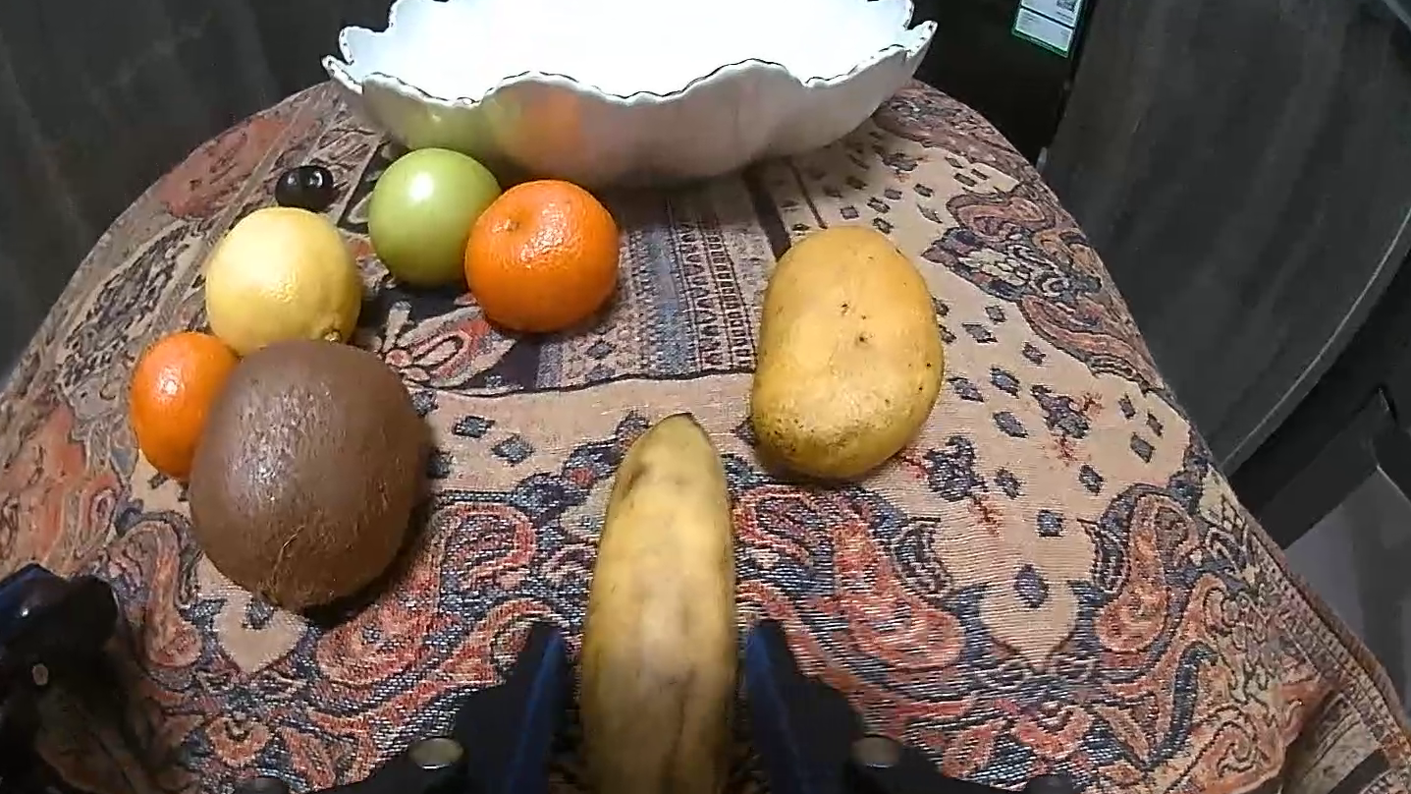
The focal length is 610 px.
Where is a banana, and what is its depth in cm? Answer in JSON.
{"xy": [657, 660], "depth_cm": 10.4}
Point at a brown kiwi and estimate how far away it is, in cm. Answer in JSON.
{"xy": [308, 461], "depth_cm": 11.2}
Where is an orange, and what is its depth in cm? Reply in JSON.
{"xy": [543, 248], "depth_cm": 15.9}
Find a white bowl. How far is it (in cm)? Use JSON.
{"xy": [706, 30], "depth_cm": 29.4}
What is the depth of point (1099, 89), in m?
0.273
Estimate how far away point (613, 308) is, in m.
0.188
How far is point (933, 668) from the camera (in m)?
0.121
